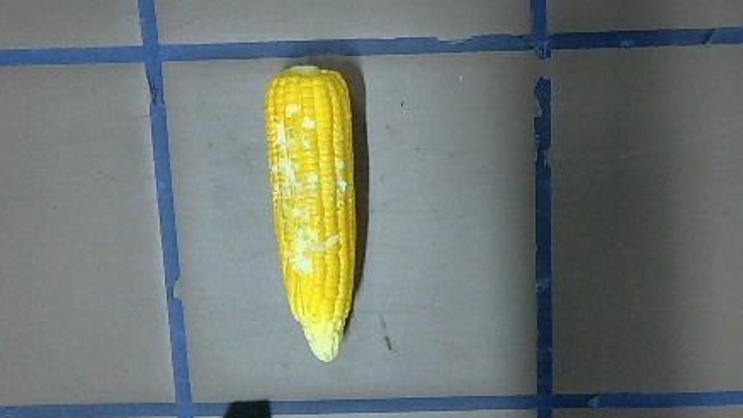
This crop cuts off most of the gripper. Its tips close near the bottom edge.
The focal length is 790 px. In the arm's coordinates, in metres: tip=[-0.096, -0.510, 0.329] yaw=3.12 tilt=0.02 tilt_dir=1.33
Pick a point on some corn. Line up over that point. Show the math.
Corn: at (310, 131)
Going straight down, the gripper lands at: (471, 155)
Offset right in the image ≈ -0.091 m
Offset up in the image ≈ 0.023 m
Image right, in the arm's axes = (cos(yaw), sin(yaw)) = (cos(3.12), sin(3.12)) = (-1.000, 0.022)
Image up, in the arm's axes = (-sin(yaw), cos(yaw)) = (-0.022, -1.000)
Move = offset right × image right + offset up × image up = -0.091 × (-1.000, 0.022) + 0.023 × (-0.022, -1.000) = (0.090, -0.025) m
Goal = tip + move = (-0.096, -0.510) + (0.090, -0.025) = (-0.006, -0.535) m
Length of the move = √(0.090² + (-0.025)²) = 0.093 m
Lined up before the move (within 0.02 m)? 0.093 ≥ 0.02, so no
